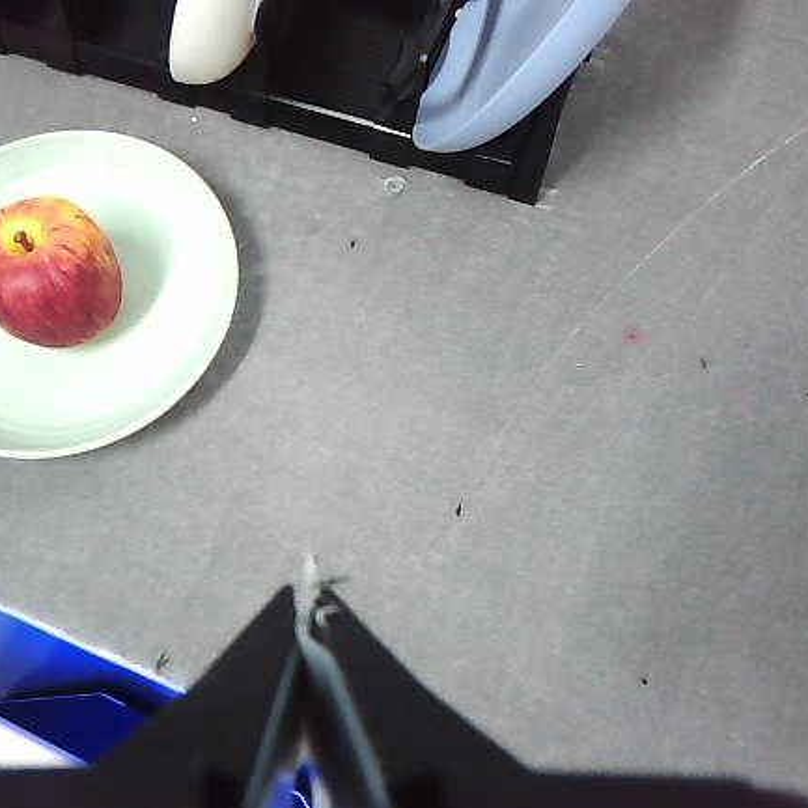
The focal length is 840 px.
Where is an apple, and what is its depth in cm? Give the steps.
Location: (45, 271)
Edge pixels: (9, 201), (80, 343)
Size in the image = √((80 - 9)² + (343 - 201)²) = 159 px
Physical size ≈ 7.7 cm
Depth = focal length × physical size / size in the image = 840 × 7.7 / 159 = 40.7 cm
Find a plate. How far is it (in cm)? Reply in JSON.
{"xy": [153, 357], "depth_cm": 45.5}
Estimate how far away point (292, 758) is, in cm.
11.3
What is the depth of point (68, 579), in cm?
42.2
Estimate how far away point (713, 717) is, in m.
0.377
